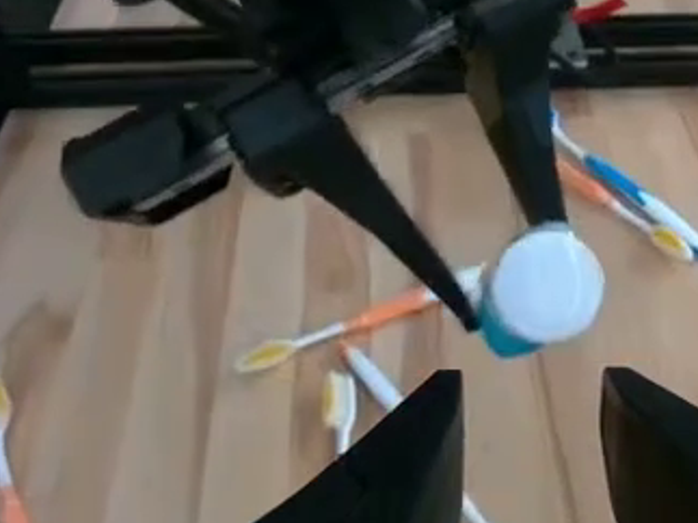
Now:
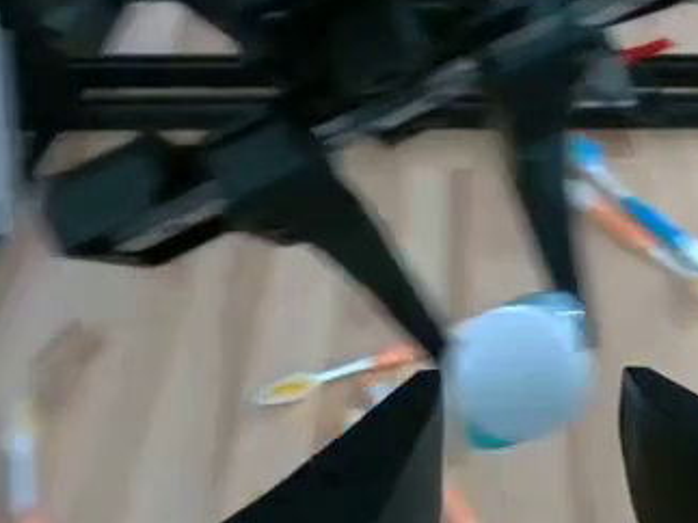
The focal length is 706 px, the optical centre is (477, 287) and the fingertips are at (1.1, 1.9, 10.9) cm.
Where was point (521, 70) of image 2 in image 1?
[507, 27]
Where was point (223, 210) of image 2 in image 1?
[228, 168]
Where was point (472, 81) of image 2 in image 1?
[449, 39]
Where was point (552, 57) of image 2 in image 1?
[537, 14]
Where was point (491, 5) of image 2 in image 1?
out of view
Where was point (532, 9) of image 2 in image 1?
out of view
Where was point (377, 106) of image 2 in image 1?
[370, 65]
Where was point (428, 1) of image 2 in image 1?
out of view
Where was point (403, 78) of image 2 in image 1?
[398, 38]
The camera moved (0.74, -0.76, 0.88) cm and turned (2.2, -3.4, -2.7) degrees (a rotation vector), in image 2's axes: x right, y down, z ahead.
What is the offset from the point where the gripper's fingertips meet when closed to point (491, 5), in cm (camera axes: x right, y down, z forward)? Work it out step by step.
In image 1: out of view, so can't triangulate
Depth: about 17.8 cm
Right of the camera = (x - centre x) * depth / focal length = (491 - 477) * 17.8 / 706 = 0.4 cm
Down from the camera = (y - centre y) * depth / focal length = (5 - 287) * 17.8 / 706 = -7.1 cm
Offset = (right, down, depth) - fingertips = (0.4, -7.1, 17.8) - (1.1, 1.9, 10.9) = (-0.7, -9.0, 6.9) cm
Between the fingers? no
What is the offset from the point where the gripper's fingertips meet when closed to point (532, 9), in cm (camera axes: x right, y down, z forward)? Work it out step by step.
In image 1: out of view, so can't triangulate
Depth: about 18.1 cm
Right of the camera = (x - centre x) * depth / focal length = (532 - 477) * 18.1 / 706 = 1.4 cm
Down from the camera = (y - centre y) * depth / focal length = (9 - 287) * 18.1 / 706 = -7.1 cm
Offset = (right, down, depth) - fingertips = (1.4, -7.1, 18.1) - (1.1, 1.9, 10.9) = (0.3, -9.0, 7.2) cm
Between the fingers? no
